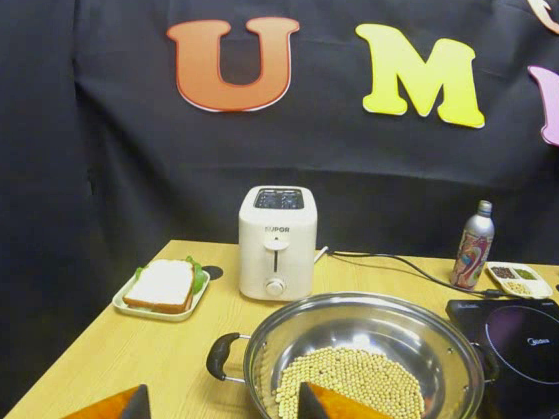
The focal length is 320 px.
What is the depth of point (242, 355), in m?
0.393
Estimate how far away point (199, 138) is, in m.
0.687
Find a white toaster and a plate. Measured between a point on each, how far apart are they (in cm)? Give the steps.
White toaster: at (280, 212), depth: about 45.6 cm
Plate: at (134, 312), depth: about 46.1 cm
Gap in the image plane: about 27.5 cm
Depth gap = 46.1 - 45.6 = 0.5 cm
Distance = sqrt(gap in the image plane^2 + depth gap^2) = sqrt(27.5^2 + 0.5^2) = 27.5 cm
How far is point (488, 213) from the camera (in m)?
0.433
